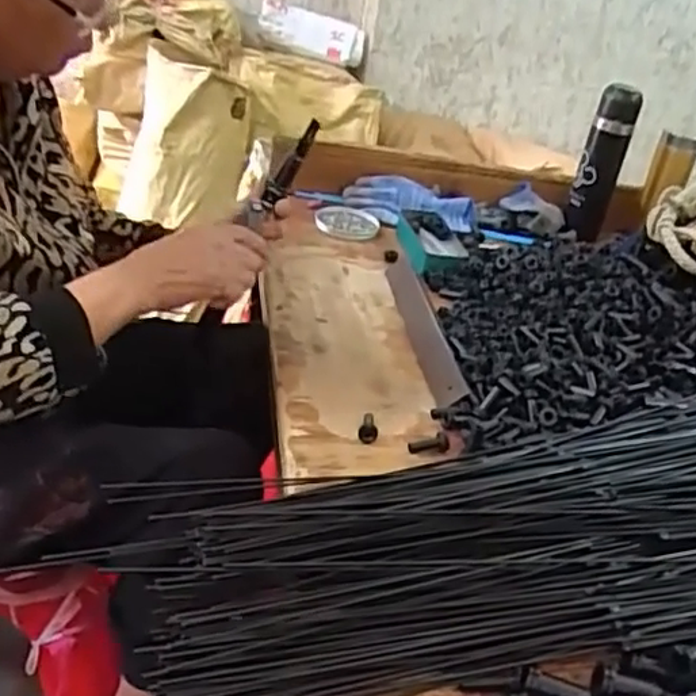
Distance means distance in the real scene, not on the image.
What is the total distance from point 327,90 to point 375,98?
142mm

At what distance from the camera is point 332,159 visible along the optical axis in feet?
3.869

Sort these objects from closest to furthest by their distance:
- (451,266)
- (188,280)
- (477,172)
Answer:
(188,280) < (451,266) < (477,172)

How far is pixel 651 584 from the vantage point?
538mm

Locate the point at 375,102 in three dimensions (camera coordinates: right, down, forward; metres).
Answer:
(0.081, -0.631, 2.061)

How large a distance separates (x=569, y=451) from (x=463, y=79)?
2.092 metres

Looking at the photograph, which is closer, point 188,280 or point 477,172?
point 188,280

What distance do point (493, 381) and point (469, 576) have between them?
27.9 centimetres

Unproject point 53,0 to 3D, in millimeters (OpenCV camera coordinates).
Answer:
(-231, -274, 675)

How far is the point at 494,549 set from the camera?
55.9 centimetres

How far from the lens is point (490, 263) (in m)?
0.988

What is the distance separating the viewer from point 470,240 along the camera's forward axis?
3.721 ft

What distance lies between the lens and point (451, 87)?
98.10 inches

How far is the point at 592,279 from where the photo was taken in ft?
3.130

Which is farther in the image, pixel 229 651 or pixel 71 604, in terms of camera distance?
pixel 71 604

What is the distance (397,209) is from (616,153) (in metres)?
0.341

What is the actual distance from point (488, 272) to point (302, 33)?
1.785 meters

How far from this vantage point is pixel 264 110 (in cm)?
215.4

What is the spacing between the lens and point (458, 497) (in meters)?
0.584

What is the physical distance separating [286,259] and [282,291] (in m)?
0.075

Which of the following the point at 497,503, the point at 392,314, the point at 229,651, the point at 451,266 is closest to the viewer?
the point at 229,651

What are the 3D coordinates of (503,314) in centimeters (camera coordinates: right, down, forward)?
(18.3, -3.9, 89.4)

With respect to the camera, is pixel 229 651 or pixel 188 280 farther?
pixel 188 280
